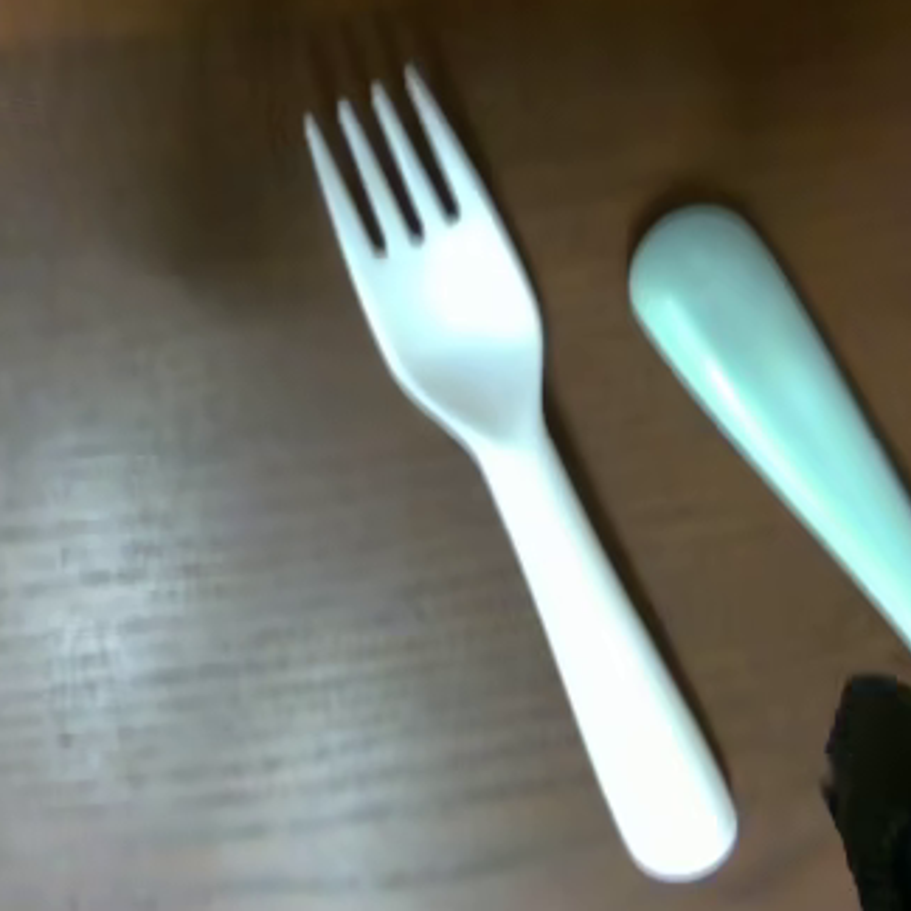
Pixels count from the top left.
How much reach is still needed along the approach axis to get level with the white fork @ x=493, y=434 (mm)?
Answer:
70 mm
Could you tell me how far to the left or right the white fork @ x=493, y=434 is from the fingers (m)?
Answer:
right by 0.017 m
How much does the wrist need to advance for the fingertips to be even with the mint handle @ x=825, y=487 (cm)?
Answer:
7.2 cm
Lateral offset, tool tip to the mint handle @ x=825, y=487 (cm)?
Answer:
right by 7.8 cm
